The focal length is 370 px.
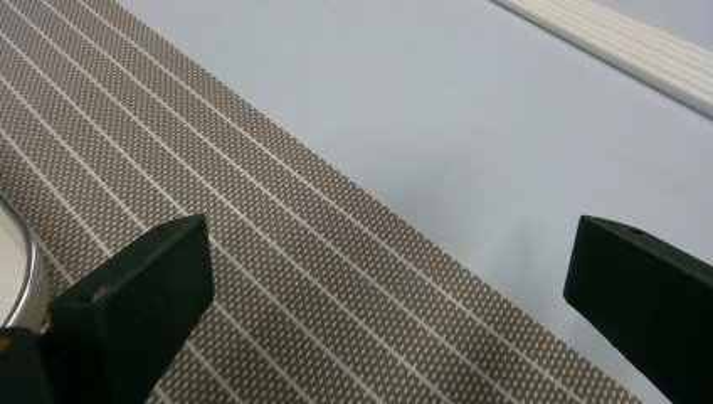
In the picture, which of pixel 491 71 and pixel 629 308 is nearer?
pixel 629 308

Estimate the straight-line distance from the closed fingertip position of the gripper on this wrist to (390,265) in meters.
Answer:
0.017

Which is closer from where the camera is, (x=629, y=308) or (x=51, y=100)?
(x=629, y=308)

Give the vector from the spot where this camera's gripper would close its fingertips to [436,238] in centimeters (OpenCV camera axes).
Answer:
(1.9, 0.5, 1.8)

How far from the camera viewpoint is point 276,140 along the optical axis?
14.9 cm

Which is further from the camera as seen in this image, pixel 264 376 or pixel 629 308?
pixel 264 376

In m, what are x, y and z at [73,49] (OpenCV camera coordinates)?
(-0.132, -0.071, 0.169)

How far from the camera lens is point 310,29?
0.188m

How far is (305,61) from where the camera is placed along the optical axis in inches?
6.90

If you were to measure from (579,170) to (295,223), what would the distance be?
118 mm

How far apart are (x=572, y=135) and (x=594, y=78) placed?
0.045 m

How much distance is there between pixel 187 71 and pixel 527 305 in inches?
6.69

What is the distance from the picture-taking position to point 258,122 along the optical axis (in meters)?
0.153

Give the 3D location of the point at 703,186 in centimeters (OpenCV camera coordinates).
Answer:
(14.5, -0.7, 15.1)

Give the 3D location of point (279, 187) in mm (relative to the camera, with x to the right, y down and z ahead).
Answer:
(-29, -5, 137)

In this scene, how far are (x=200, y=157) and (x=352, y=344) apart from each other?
9.0 cm

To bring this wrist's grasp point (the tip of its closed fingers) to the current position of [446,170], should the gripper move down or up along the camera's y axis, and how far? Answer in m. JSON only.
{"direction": "up", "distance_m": 0.020}

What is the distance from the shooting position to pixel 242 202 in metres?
0.132

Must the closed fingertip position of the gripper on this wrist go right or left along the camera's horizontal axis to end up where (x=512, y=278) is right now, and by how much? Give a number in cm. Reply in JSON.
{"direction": "right", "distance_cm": 4.4}

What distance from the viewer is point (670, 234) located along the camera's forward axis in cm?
13.8

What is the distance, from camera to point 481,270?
4.97 inches

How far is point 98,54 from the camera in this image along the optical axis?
0.552 ft

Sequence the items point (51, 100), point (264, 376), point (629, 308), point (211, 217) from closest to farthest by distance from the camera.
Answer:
point (629, 308) → point (264, 376) → point (211, 217) → point (51, 100)

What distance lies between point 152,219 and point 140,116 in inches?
2.01

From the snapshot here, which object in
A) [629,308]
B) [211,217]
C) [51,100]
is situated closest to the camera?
[629,308]

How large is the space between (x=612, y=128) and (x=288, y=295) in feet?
0.523

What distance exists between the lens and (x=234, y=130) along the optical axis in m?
0.150
